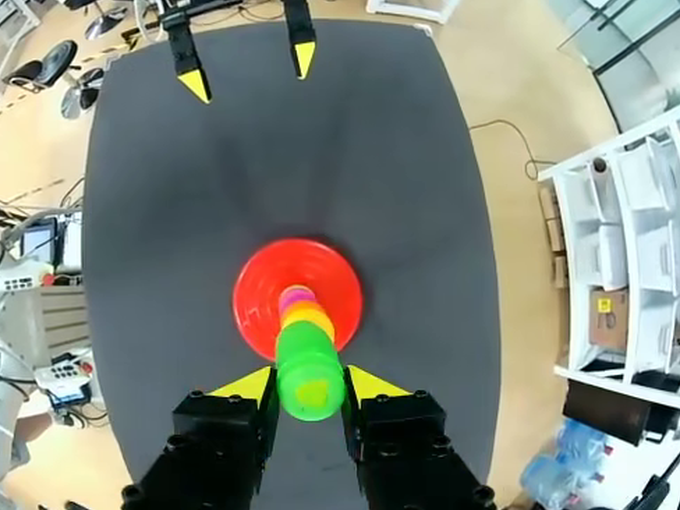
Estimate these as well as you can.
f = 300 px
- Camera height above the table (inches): 15.9
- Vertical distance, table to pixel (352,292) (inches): 0.9
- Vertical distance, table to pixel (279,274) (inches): 0.9
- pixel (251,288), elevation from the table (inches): 0.9
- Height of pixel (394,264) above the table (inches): 0.0
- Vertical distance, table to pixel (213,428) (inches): 12.8
